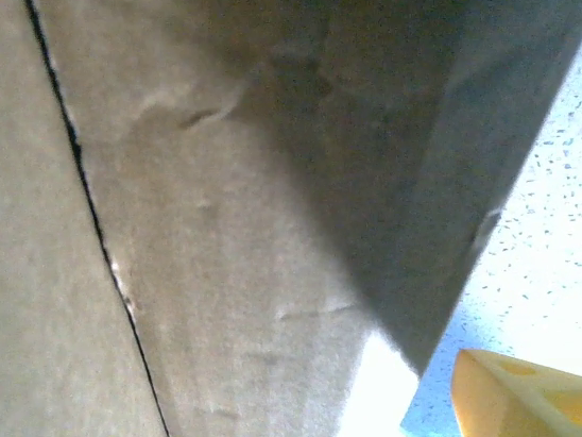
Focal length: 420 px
Question: If you measured from the camera, how much farther would the spot at <548, 291> be than the spot at <516, 422>? (Unit: m)
Answer: 0.162

Question: Looking at this photo, what's the depth of the spot at <524, 402>? (Unit: m)
Answer: 0.067

Question: What's the depth of the spot at <547, 241> in this frame? (Unit: m)
Answer: 0.214

Question: For the log: distance between the spot at <563, 309> and the spot at <550, 183>? (Unit: m)
Answer: 0.084

Question: Compare the depth of the spot at <550, 183> and the spot at <563, 309>. Which is farther?
Answer: spot at <563, 309>

Question: The spot at <565, 404> is how far from the camera? (Unit: m)
Answer: 0.071

